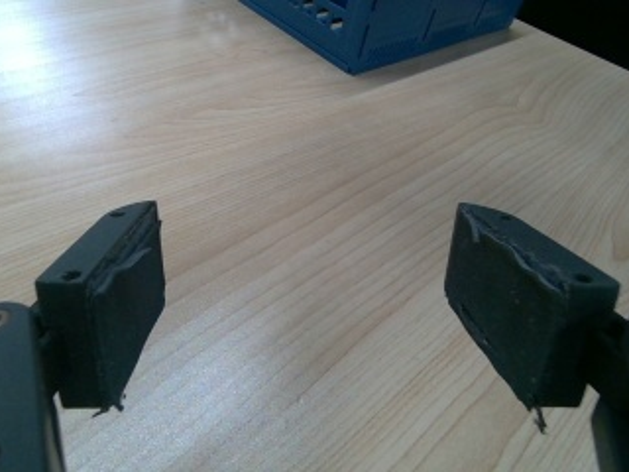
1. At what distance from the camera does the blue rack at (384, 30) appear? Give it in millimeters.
~336mm.
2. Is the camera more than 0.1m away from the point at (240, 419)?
Yes.
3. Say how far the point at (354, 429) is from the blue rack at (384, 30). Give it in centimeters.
~29.3cm.
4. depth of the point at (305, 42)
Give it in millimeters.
~363mm.
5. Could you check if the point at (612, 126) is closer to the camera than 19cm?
No.
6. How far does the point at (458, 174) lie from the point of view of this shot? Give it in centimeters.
~28.3cm.
